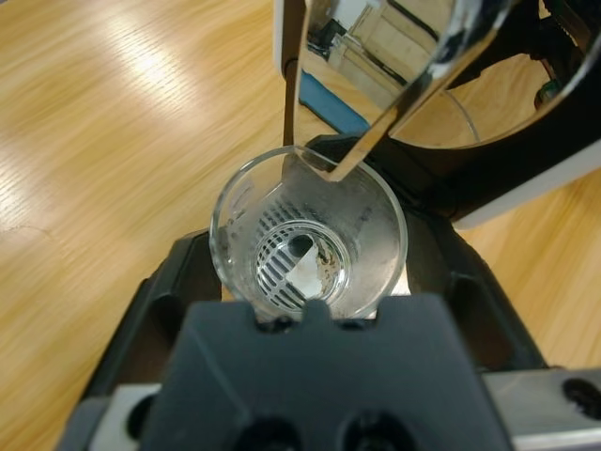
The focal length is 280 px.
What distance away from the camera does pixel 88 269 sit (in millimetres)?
188

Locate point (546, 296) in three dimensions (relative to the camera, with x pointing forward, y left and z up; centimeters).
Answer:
(23.0, -19.9, -4.4)

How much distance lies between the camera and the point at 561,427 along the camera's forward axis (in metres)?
0.042

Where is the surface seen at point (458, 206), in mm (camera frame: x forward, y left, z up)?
(99, -54, 13)

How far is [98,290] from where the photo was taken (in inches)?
7.28

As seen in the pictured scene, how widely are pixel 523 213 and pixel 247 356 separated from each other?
292mm

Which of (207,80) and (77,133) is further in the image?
(207,80)

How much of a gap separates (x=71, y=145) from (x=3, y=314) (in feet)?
0.417

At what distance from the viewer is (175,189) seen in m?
0.211

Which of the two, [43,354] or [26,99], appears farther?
[26,99]

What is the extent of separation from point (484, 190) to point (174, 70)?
0.265m

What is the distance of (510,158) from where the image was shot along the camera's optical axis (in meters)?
0.074

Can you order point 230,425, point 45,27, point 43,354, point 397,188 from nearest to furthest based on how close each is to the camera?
point 230,425, point 397,188, point 43,354, point 45,27

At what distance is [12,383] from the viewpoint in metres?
0.163

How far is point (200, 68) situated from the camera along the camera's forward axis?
24.5cm

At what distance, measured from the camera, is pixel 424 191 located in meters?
0.103

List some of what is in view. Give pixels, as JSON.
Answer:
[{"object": "chrome spout", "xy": [376, 141]}, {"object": "glass", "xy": [309, 246]}]

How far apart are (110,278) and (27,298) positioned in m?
0.052
